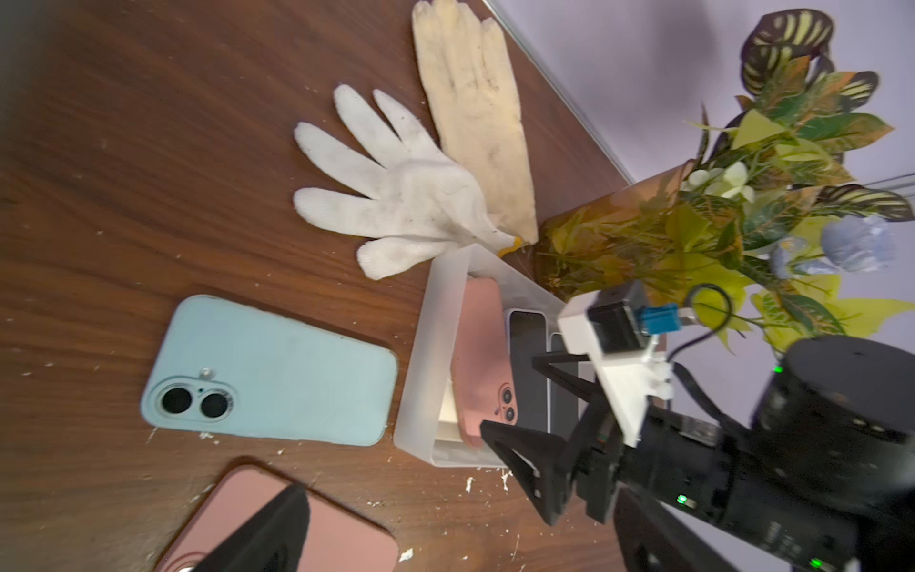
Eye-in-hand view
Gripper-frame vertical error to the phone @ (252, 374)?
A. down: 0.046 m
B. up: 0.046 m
A. down: 0.046 m

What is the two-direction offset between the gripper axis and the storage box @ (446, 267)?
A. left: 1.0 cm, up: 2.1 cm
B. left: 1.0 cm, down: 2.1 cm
B. left: 1.0 cm, down: 2.1 cm

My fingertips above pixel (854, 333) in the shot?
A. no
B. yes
A. no

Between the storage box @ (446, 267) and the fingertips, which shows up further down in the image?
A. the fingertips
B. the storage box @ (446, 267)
A. the fingertips

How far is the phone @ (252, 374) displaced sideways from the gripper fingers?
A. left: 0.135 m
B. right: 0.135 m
A. left: 0.135 m

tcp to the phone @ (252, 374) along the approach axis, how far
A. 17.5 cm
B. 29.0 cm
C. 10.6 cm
C. 10.6 cm

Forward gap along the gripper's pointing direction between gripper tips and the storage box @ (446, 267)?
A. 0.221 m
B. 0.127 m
A. 0.221 m

